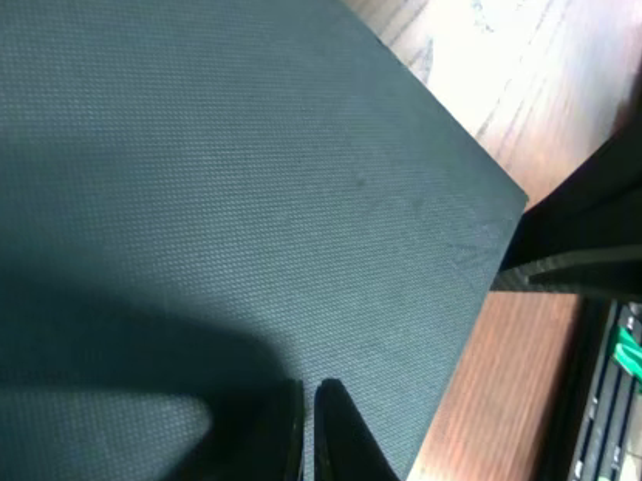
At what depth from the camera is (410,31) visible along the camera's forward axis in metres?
0.274

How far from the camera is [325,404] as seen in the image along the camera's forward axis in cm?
8.1

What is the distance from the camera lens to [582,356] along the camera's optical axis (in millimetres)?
330

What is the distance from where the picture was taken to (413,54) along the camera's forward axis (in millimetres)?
274

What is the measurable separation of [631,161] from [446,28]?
18.8 cm

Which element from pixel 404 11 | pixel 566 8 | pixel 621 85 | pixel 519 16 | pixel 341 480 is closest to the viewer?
pixel 341 480

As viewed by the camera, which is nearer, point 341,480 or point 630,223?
point 341,480

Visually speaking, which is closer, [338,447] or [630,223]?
[338,447]

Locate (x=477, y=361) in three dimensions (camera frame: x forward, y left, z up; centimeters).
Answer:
(28.4, -8.7, -6.7)

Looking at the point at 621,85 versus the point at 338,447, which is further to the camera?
the point at 621,85

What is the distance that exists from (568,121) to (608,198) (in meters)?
0.256

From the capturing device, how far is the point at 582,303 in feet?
1.153

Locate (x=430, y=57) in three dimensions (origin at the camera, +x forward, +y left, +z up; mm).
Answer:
(281, -62, 103)

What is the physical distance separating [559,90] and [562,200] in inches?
9.92

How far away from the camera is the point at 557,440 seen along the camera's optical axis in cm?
30.9

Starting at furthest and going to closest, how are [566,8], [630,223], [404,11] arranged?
[566,8], [404,11], [630,223]

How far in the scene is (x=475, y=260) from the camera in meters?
0.135

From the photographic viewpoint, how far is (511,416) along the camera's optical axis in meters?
0.299

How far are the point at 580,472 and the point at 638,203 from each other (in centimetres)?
23.7

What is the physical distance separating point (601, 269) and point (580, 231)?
0.029m

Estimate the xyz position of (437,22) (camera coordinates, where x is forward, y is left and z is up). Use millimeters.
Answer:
(287, -67, 126)

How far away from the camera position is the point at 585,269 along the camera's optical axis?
16.1 cm

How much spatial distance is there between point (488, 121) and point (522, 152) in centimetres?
3.5
